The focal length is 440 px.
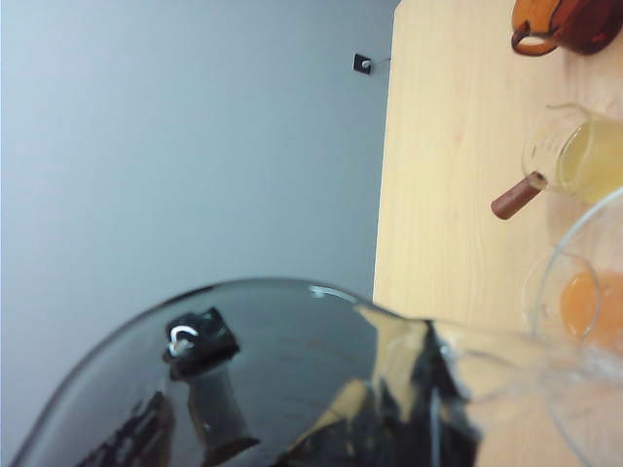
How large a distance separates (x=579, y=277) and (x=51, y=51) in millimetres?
1652

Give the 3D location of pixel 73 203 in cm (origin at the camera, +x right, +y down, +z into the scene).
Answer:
(-76.6, -9.6, 138.2)

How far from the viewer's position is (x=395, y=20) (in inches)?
30.15

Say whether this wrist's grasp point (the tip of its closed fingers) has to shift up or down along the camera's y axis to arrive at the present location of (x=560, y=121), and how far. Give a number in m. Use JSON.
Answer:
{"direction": "up", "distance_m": 0.131}

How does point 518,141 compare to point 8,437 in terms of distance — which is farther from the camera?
point 8,437

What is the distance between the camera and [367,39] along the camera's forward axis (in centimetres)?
211.2

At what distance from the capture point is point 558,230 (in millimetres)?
358

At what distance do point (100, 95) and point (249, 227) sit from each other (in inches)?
25.91

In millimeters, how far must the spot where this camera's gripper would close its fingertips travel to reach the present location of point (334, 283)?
1642

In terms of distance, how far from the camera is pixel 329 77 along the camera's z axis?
196.5 centimetres

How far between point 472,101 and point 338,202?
132.8cm

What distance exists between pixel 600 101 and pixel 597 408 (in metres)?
0.227

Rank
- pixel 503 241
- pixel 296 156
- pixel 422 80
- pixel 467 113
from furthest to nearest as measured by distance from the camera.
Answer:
pixel 296 156 > pixel 422 80 > pixel 467 113 > pixel 503 241

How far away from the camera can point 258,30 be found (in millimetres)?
1840

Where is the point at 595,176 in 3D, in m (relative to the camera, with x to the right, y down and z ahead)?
(0.194, -0.041, 0.313)

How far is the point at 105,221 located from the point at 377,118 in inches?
48.58

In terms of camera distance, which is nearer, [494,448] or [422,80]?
[494,448]

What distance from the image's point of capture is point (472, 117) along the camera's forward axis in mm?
499

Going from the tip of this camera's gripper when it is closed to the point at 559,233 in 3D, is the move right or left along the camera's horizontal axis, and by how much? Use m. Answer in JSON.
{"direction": "right", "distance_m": 0.201}

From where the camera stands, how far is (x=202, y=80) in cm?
167.7

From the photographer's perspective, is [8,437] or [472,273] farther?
[8,437]

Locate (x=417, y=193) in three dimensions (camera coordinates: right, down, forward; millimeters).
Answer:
(128, -55, 581)

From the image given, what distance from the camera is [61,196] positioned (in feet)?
4.493

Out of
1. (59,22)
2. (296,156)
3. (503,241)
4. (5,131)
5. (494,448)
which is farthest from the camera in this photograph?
(296,156)

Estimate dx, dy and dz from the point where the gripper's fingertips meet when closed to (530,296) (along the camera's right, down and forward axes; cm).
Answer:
(18.5, 1.3, 27.6)

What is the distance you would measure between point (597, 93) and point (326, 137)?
1.579m

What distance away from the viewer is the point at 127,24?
156.8 cm
